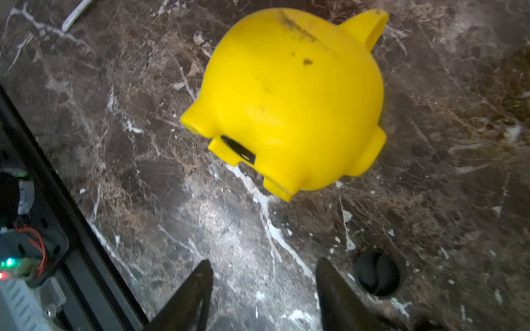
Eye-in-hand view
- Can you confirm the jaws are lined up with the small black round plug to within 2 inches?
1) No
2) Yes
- 1) No
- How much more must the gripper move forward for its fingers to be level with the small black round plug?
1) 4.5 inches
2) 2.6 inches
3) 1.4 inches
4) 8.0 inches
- 3) 1.4 inches
